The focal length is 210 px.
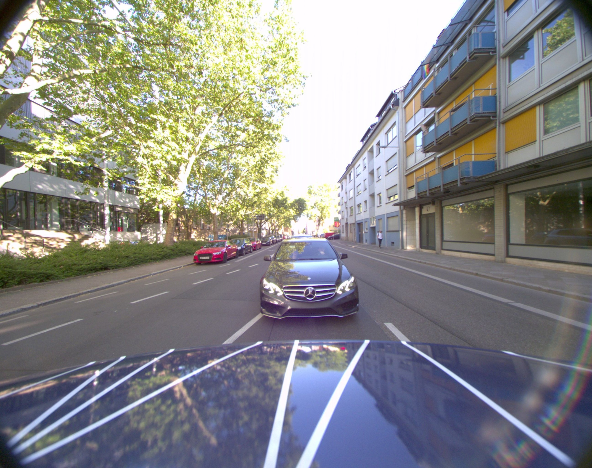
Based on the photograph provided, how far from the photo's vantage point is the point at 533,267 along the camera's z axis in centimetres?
781

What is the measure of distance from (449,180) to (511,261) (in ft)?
14.1

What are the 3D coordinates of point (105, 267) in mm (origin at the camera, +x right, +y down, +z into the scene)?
(-8587, 1389, 9332)

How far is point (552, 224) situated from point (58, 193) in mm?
37476

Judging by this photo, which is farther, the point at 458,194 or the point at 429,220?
the point at 429,220

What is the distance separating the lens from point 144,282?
860cm

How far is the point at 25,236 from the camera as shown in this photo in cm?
1288

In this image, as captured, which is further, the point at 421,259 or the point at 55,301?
the point at 421,259

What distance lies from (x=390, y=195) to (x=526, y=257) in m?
12.6

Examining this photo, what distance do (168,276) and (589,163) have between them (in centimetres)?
1548

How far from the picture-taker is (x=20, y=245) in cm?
1173

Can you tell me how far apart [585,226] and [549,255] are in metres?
13.7

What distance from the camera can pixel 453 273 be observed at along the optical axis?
8.60 metres

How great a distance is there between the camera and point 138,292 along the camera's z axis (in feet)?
22.3

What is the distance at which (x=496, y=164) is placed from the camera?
9.01 m

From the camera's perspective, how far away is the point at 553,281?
6.25 metres

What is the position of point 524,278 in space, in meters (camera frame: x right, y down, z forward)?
(7.38, 1.38, 6.73)

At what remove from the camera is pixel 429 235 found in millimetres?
14061

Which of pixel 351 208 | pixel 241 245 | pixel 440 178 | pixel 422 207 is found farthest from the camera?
pixel 351 208

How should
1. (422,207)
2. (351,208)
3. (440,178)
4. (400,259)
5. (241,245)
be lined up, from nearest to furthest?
1. (440,178)
2. (400,259)
3. (422,207)
4. (241,245)
5. (351,208)

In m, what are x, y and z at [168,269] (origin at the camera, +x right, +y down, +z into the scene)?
(-6.93, 1.76, 11.23)

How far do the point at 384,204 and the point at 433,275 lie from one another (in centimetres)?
1406

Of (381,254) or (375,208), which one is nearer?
(381,254)
